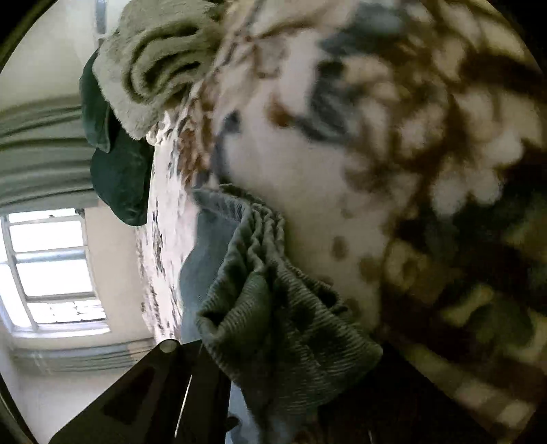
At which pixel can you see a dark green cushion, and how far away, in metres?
(120,178), 0.541 metres

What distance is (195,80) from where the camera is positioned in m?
0.258

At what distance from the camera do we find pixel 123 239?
1.518 meters

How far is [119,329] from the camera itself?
5.348ft

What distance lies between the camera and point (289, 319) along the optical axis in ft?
0.244

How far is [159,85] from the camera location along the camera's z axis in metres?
0.242

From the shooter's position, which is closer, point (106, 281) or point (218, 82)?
point (218, 82)

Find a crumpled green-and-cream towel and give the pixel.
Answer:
[154,61]

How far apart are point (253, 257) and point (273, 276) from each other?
0.040 feet

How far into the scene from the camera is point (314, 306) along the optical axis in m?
0.071

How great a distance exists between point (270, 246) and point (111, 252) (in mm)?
2010

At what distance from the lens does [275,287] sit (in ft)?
0.274

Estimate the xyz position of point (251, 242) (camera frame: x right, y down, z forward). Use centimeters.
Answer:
(-1.0, 0.5, 9.9)

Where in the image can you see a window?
[51,270]

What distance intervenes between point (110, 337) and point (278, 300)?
8.573 feet

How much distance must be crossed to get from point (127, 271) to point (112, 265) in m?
0.152

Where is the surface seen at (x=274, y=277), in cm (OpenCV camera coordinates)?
(0.0, 1.9, 8.6)

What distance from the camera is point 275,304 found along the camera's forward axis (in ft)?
0.265

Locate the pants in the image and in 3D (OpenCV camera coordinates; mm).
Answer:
(274,324), at (0, 36, 75)

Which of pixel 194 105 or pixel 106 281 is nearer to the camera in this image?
pixel 194 105

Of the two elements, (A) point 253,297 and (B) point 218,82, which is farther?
(B) point 218,82
